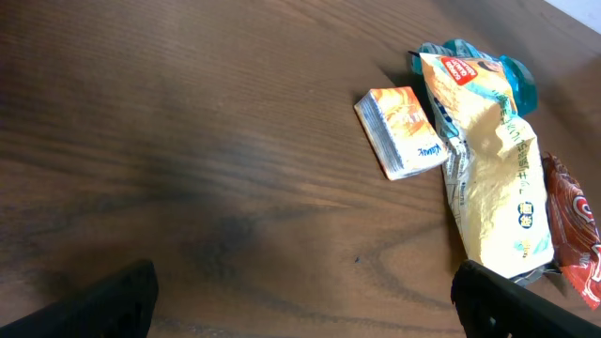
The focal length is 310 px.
Determine if the end effector, advanced 8 cm along its pointing direction, would still be short of the snack bag located at [493, 168]. Yes or no? yes
Determine if the end effector, advanced 40 cm along its pointing direction, would still be short of the packet located at [575, 233]. Yes or no? no
Is the snack bag located at [493, 168] to your left, gripper-wise? Yes or no? no
